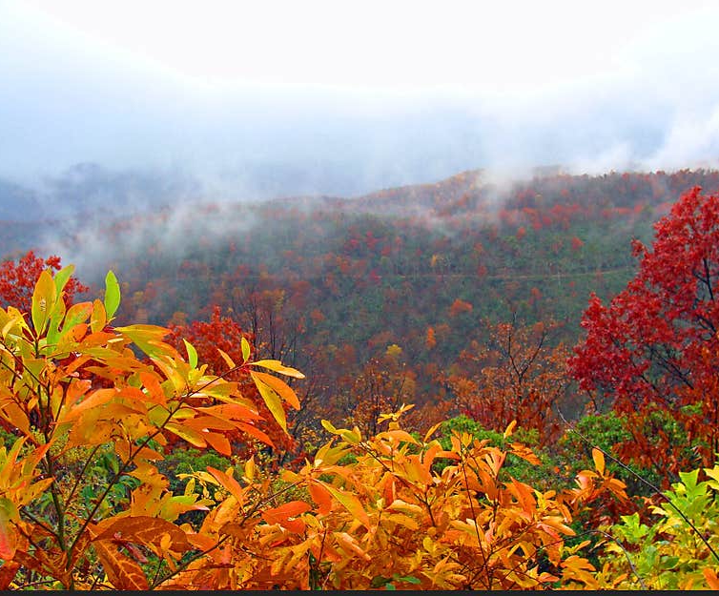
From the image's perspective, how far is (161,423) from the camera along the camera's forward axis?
105cm

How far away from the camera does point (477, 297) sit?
38692mm

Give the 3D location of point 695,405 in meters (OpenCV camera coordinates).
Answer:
(2.87, 0.92, 4.83)

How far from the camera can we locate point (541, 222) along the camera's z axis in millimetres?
48495

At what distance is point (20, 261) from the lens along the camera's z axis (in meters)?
10.8

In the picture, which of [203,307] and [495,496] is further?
[203,307]

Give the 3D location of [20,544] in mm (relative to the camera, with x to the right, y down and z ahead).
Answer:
(-579, 423, 1009)

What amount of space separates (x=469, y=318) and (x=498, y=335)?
22203 millimetres

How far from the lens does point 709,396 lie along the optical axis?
4.11m

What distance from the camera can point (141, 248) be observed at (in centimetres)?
5129

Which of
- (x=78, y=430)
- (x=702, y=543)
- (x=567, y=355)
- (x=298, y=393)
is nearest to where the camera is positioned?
(x=78, y=430)

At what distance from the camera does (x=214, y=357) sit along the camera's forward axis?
34.6 feet

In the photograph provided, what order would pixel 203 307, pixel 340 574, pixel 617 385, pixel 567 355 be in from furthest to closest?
1. pixel 203 307
2. pixel 567 355
3. pixel 617 385
4. pixel 340 574

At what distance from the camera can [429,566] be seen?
1342 millimetres

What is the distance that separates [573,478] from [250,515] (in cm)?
365

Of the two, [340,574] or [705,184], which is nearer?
[340,574]

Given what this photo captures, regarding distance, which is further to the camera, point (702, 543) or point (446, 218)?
point (446, 218)

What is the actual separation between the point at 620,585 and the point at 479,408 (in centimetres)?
877

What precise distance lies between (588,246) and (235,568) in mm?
44443

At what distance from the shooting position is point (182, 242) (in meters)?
52.6

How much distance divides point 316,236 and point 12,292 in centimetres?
4227

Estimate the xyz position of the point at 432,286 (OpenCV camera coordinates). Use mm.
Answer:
(5227, -811, 41316)

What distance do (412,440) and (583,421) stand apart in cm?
438
